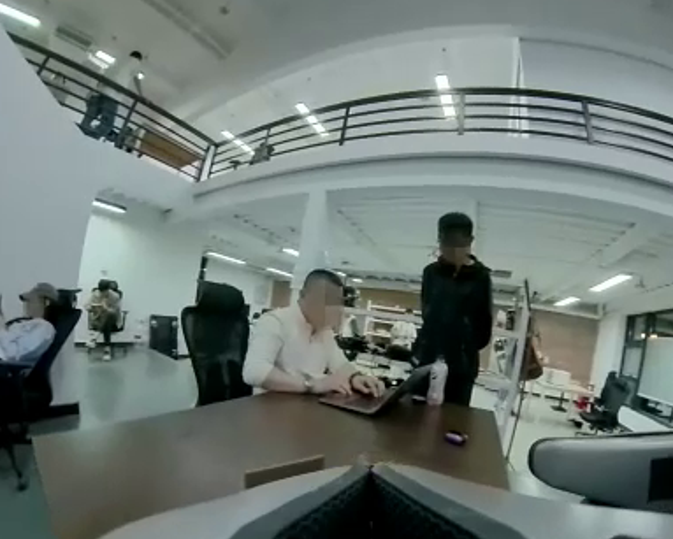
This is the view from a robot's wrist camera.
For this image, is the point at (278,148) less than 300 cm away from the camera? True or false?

False

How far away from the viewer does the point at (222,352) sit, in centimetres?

Approx. 132.8 cm

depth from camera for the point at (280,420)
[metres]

Approx. 0.654 m

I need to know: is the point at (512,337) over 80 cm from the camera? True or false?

True

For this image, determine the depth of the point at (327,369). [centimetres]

Approx. 124.0 cm

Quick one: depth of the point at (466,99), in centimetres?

Approx. 255.4 cm

